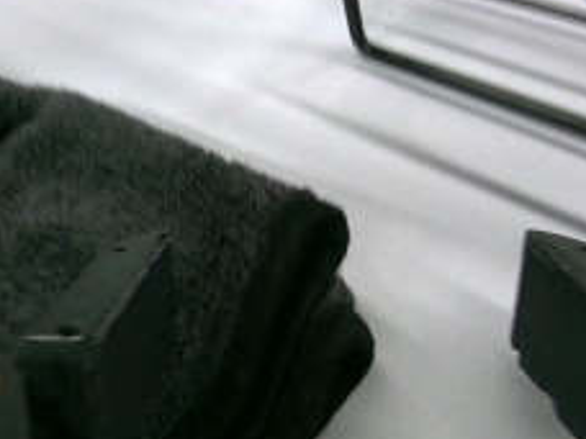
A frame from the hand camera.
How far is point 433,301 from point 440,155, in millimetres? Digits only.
42
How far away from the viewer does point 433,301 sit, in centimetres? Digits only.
12.5
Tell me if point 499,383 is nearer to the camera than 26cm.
Yes
